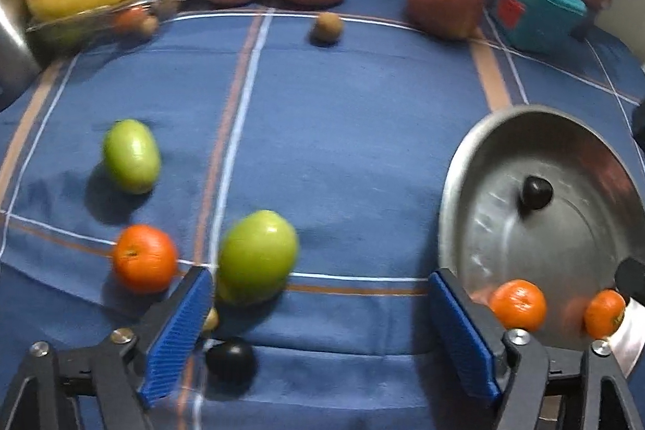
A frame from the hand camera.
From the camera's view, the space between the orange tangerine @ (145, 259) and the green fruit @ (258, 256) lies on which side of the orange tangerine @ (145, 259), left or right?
Right

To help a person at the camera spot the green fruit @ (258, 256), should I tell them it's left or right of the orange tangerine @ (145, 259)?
Right

